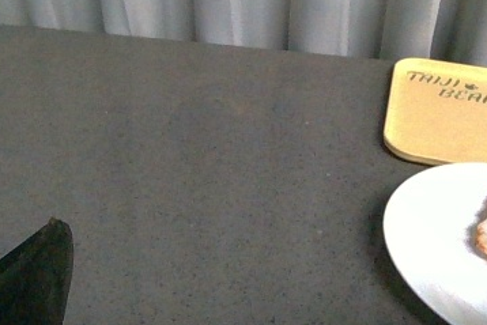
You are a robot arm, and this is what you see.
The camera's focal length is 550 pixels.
Q: Left/right offset of the plate at column 442, row 242 with respect to the end effector?
A: 156 millimeters to the right.
Q: Report the distance the plate at column 442, row 242 lies ahead of the fingertips along the gripper's heading.
A: Roughly 251 millimeters.
